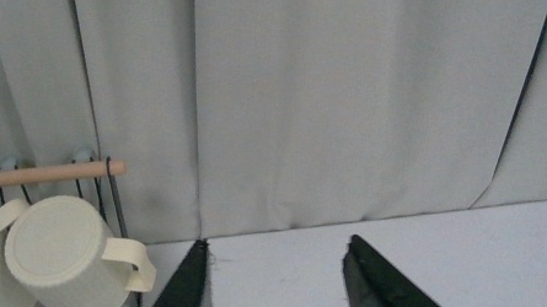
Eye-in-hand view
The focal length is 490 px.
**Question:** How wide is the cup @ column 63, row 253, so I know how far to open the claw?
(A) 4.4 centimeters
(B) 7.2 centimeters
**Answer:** B

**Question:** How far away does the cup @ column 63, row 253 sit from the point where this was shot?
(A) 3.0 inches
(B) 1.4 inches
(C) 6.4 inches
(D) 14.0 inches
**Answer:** D

